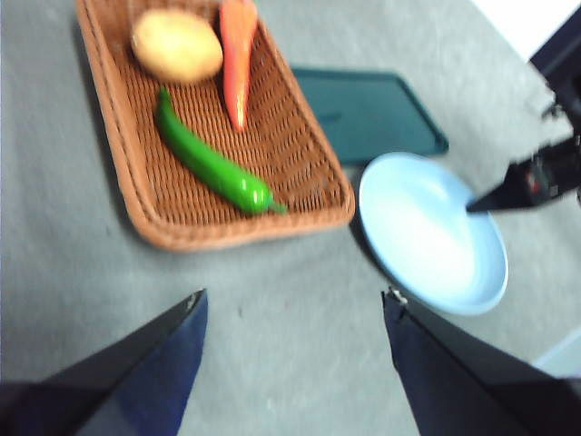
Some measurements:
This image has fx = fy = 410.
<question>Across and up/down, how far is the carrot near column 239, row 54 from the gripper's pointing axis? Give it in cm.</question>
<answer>It's 6.0 centimeters left and 8.1 centimeters up.</answer>
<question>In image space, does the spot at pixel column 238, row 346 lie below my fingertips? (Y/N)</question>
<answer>Y.</answer>
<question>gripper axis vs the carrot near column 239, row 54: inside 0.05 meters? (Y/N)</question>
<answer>N.</answer>
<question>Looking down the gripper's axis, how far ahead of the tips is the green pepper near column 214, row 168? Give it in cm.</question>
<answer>Something like 23.6 centimeters.</answer>
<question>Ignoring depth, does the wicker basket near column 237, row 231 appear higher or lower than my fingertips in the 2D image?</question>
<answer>In the 2D image, the wicker basket near column 237, row 231 appears higher than the fingertips.</answer>
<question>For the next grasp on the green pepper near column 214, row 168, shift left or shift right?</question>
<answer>I'd say left.</answer>
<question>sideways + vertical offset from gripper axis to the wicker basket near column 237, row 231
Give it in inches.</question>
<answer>Move 1.7 inches left and 1.7 inches down.</answer>
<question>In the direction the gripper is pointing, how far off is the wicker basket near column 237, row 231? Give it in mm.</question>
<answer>Estimated 166 millimeters.</answer>
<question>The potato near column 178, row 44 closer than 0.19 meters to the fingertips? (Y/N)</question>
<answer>N.</answer>
